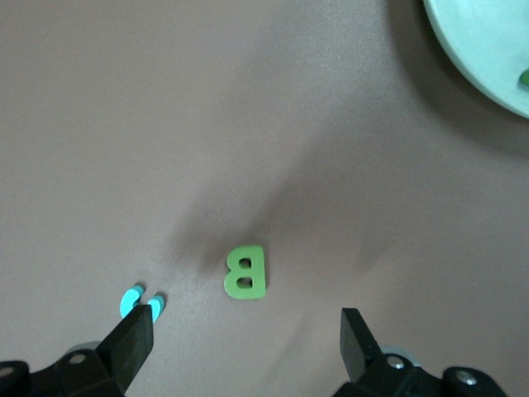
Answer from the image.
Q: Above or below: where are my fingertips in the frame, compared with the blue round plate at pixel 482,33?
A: below
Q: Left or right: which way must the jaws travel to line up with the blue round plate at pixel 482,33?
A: right
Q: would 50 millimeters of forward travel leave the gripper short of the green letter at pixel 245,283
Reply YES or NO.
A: NO
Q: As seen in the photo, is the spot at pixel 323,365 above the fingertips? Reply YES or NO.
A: NO
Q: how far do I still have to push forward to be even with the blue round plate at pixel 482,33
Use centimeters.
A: 3.5
